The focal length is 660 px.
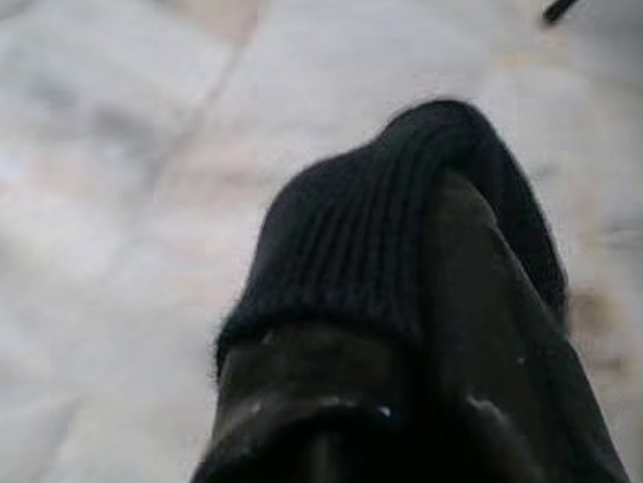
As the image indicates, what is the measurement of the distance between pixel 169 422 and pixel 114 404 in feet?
0.198

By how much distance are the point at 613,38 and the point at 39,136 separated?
0.748 m

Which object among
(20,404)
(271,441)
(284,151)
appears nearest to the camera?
(271,441)

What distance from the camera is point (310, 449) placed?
0.079m

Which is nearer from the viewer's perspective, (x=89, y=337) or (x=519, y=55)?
(x=89, y=337)

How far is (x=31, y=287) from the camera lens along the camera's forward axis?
28.94 inches

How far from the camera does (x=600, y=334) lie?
0.696 meters

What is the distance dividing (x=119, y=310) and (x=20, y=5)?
0.466 m

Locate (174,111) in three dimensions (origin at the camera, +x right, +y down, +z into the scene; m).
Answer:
(-0.181, -0.161, 0.831)

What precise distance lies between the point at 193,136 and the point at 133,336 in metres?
0.256

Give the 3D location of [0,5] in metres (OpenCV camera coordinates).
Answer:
(-0.424, -0.311, 0.908)

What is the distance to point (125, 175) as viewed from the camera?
31.28 inches

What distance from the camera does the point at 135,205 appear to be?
0.776 meters

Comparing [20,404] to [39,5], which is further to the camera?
[39,5]

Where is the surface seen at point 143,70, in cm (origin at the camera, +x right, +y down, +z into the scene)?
(-22.5, -21.6, 85.7)

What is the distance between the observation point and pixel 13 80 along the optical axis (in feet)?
2.827

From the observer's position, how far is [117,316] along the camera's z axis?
0.715m

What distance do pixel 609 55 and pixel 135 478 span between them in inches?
30.29

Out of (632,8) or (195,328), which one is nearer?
(195,328)

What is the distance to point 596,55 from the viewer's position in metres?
0.854

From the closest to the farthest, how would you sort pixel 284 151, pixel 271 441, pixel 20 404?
pixel 271 441 → pixel 20 404 → pixel 284 151

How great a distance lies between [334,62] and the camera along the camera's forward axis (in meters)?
0.851

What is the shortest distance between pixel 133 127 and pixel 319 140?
22.9 centimetres
